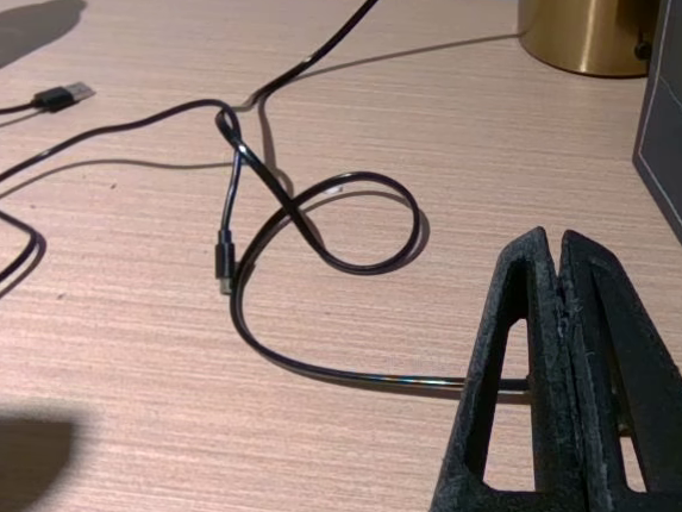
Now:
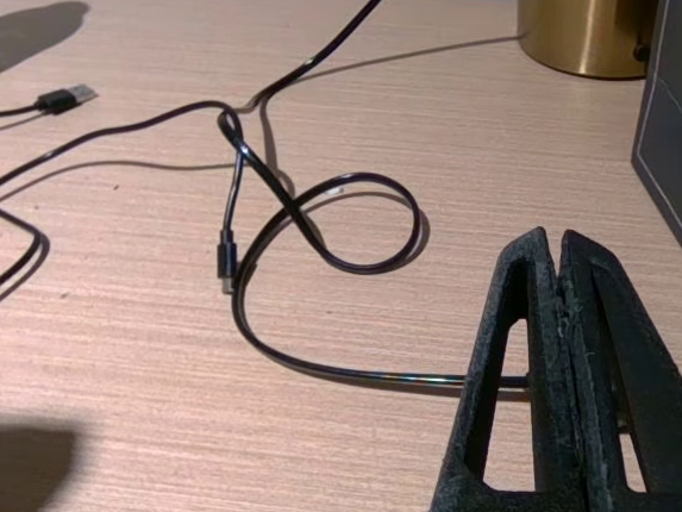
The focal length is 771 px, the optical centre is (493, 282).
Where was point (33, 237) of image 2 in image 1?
[30, 237]
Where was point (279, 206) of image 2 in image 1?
[277, 206]
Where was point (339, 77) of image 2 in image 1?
[338, 75]
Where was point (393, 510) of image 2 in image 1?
out of view
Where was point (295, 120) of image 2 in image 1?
[294, 119]
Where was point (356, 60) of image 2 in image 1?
[355, 57]
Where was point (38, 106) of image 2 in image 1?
[35, 104]
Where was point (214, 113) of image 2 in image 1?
[212, 111]
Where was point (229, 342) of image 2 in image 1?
[227, 343]
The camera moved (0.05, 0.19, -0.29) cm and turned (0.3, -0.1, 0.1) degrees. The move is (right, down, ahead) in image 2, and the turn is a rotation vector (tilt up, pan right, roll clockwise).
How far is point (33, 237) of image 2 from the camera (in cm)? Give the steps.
In image 1: (30, 237)
Lens distortion: small
With the camera's turn undone = (30, 237) rotated by (-0.3, 0.1, -0.1) degrees = (32, 242)
Shift in y = 242 - 237 = 5 px, too small to triangulate
Depth by eye ≈ 36.8 cm
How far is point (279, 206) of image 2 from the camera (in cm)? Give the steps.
In image 1: (277, 206)
Lens distortion: small
With the camera's turn undone = (277, 206) rotated by (-0.3, 0.1, -0.1) degrees = (278, 210)
Shift in y = 210 - 206 = 4 px, too small to triangulate
Depth by eye ≈ 38.9 cm
